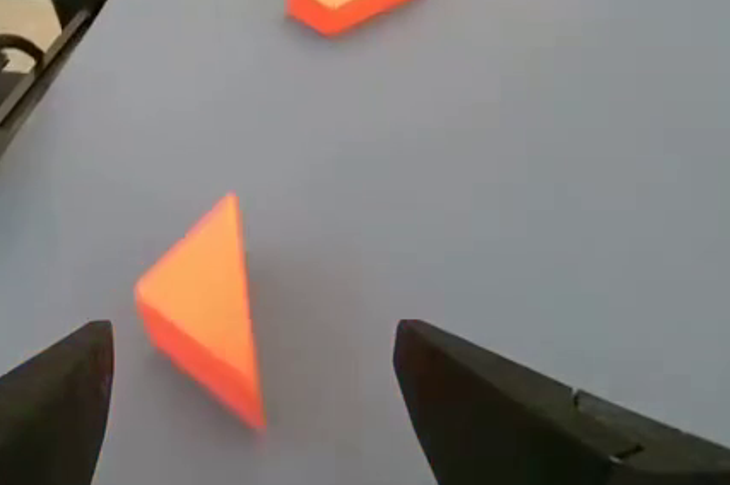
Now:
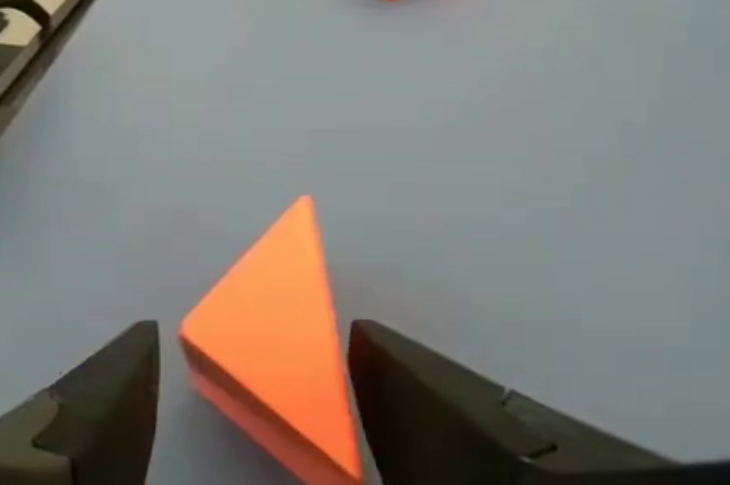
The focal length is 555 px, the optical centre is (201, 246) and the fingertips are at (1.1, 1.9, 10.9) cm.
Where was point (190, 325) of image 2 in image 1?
[143, 291]
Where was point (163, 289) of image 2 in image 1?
[123, 272]
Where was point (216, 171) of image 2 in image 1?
[173, 176]
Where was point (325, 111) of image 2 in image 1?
[265, 128]
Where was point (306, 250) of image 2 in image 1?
[230, 235]
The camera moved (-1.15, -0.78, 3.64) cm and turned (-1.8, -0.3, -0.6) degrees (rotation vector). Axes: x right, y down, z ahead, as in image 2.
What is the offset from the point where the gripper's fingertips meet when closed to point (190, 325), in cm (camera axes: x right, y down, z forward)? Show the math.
Match in image 1: (143, 291)
Lens distortion: small
Without the rotation = (143, 291) rotated by (1.8, 0.3, 0.6) degrees = (146, 273)
Disparity in y = 273 − 325 = -52 px
Pixels from centre = 273 − 246 = 27 px
Depth = (focal length × move down − pixels from centre × move ahead) ÷ disparity = (555 × (-0.78) − 27 × 3.64) ÷ (-52) = (-432.9 − 98.28) ÷ (-52) = -531.18 ÷ (-52) = 10.2 cm
Right of the camera = (x − centre x) × depth ÷ focal length = (190 − 201) × 10.2 ÷ 555 = -0.2 cm
Down from the camera = (y − centre y) × depth ÷ focal length = (325 − 246) × 10.2 ÷ 555 = 1.5 cm
From the fingertips = (right, down, depth) − fingertips = (-0.2, 1.5, 10.2) − (1.1, 1.9, 10.9) = (-1.3, -0.4, -0.7) cm
Between the fingers? yes
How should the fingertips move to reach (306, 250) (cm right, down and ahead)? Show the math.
Match in image 1: (230, 235)
Lens distortion: small
Without the rotation = (230, 235) rotated by (1.8, 0.3, 0.6) degrees = (233, 218)
Disparity in x = 233 − 306 = -73 px
Pixels from centre = 233 − 201 = 32 px
Depth = (focal length × move right − pixels from centre × move ahead) ÷ disparity = (555 × (-1.15) − 32 × 3.64) ÷ (-73) = (-638.25 − 116.48) ÷ (-73) = -754.73 ÷ (-73) = 10.3 cm
Right of the camera = (x − centre x) × depth ÷ focal length = (306 − 201) × 10.3 ÷ 555 = 1.9 cm
Down from the camera = (y − centre y) × depth ÷ focal length = (250 − 246) × 10.3 ÷ 555 = 0.1 cm
From the fingertips = (right, down, depth) − fingertips = (1.9, 0.1, 10.3) − (1.1, 1.9, 10.9) = (0.8, -1.8, -0.6) cm
Between the fingers? no
